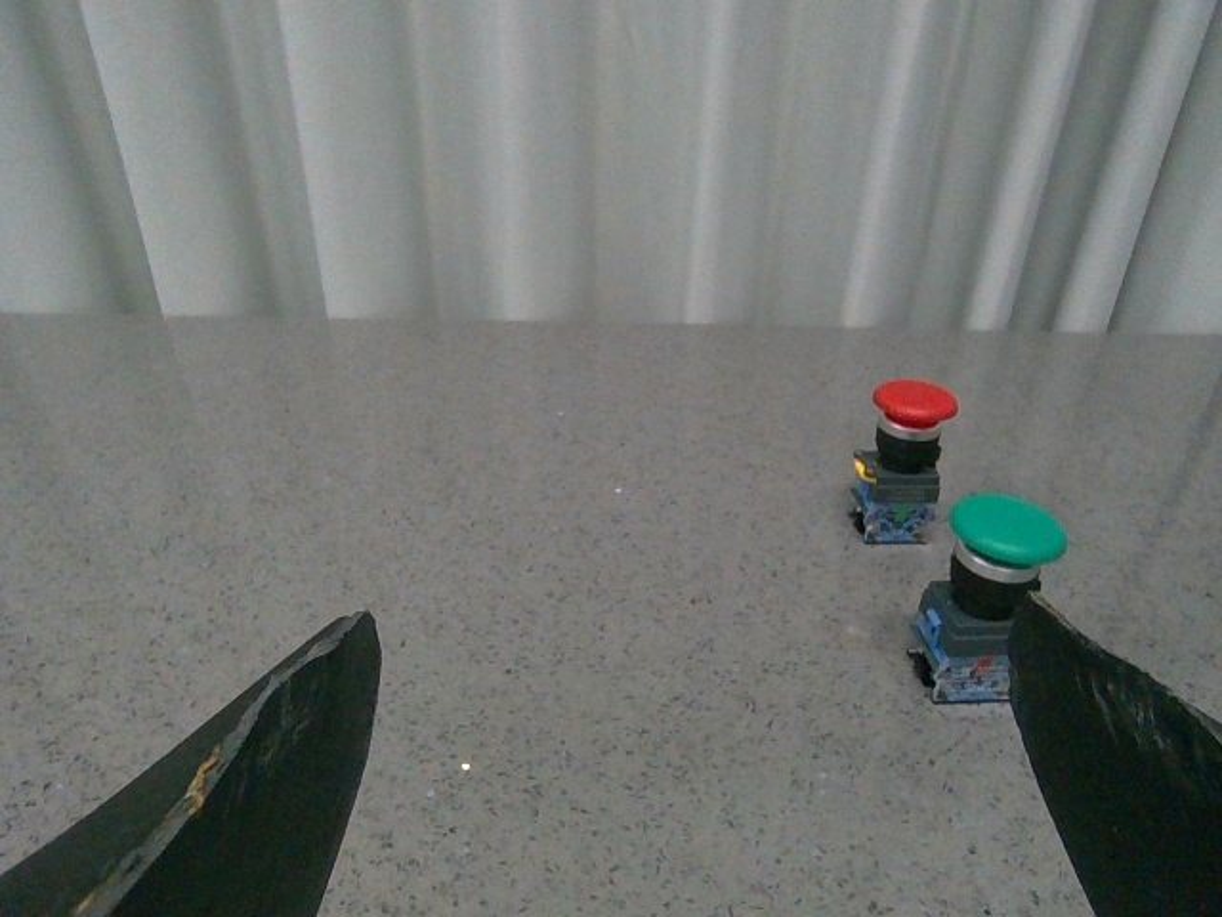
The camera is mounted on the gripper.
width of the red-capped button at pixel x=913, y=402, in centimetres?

3.8 centimetres wide.

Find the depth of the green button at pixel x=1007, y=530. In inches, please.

It's 10.7 inches away.

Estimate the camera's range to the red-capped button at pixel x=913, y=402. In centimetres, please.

Somewhere near 35.9 centimetres.

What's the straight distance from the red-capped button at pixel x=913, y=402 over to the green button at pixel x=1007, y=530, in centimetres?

That's roughly 10.3 centimetres.

